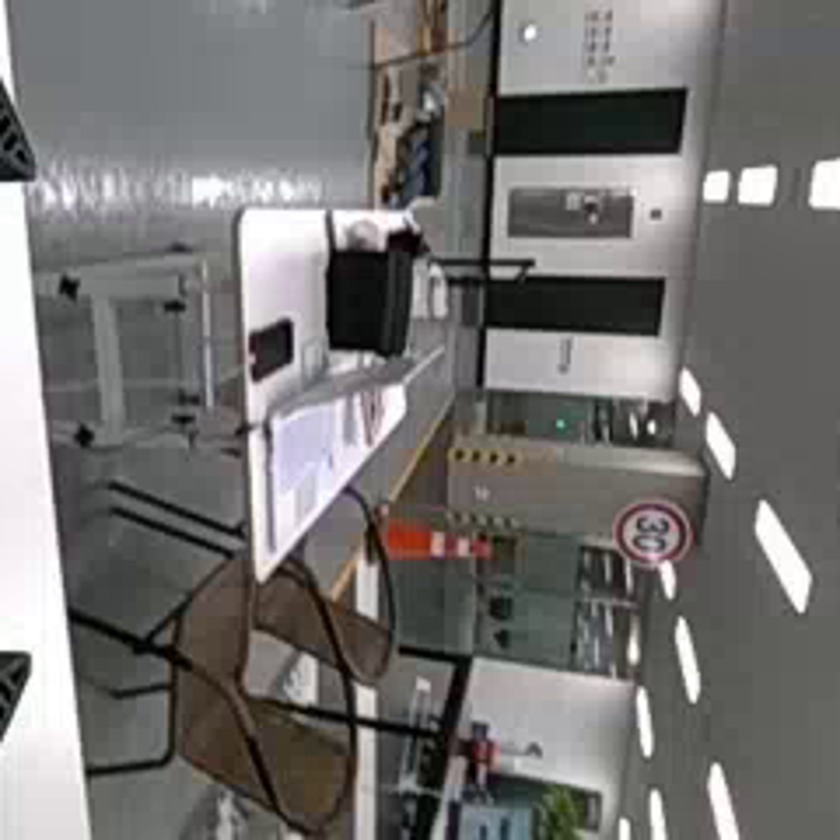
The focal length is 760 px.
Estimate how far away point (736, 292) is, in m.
6.950
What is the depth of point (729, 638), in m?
6.303
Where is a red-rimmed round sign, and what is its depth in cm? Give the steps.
Location: (649, 530)
Edges: (614, 533), (691, 533)
Size in pixels = 691 - 614 = 77 px
Physical size: about 45.7 cm
Distance = focal length * physical size / size in pixels = 760 * 45.7 / 77 = 451.1 cm
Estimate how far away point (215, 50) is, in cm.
253.6
